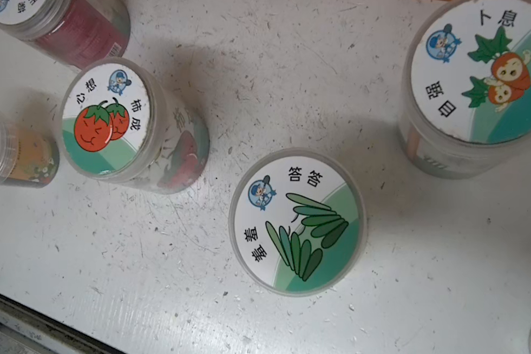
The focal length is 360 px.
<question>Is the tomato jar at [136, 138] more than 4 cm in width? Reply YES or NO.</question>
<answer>YES</answer>
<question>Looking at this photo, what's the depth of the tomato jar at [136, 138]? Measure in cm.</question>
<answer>25.0 cm</answer>
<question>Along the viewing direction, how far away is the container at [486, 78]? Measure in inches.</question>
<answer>7.6 in</answer>
